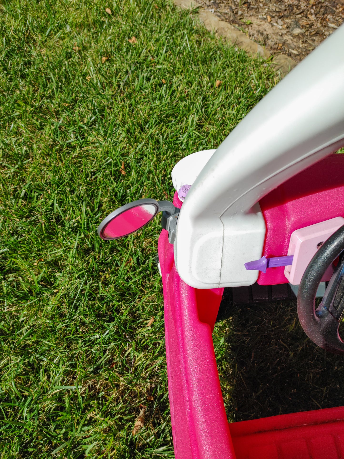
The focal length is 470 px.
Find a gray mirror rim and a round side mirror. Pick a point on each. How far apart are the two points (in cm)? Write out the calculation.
Gray mirror rim: at (121, 211), depth ≈ 64.0 cm
Round side mirror: at (128, 219), depth ≈ 68.6 cm
Difference across the image ≈ 1.1 cm
Depth difference = 68.6 - 64.0 = 4.6 cm
Total distance = sqrt(difference across the image^2 + depth difference^2) = sqrt(1.1^2 + 4.6^2) = 4.7 cm
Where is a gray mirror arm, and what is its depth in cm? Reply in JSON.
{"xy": [169, 219], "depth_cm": 71.9}
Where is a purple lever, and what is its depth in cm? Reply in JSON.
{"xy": [269, 263], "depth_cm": 66.1}
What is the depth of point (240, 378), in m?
1.07
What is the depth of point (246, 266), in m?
0.67
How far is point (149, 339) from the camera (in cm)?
109.3
